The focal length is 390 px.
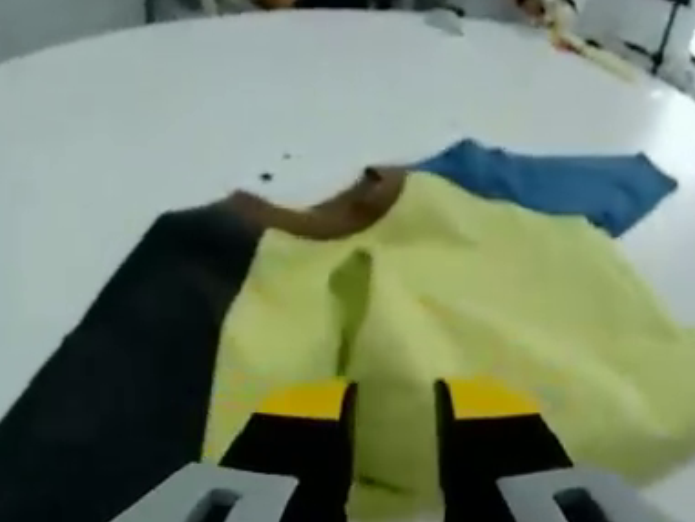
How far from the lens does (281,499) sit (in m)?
0.059

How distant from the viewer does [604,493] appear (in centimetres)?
5.0

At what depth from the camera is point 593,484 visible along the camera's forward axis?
5.3 cm

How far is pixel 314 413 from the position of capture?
0.092m

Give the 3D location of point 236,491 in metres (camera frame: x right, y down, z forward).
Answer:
(-0.021, 0.042, 0.059)

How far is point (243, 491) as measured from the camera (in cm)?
5.9

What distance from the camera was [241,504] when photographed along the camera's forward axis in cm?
5.6

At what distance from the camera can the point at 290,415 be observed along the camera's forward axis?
0.298 ft

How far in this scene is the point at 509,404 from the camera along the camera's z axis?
0.091m

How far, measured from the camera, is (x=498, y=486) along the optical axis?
59 mm
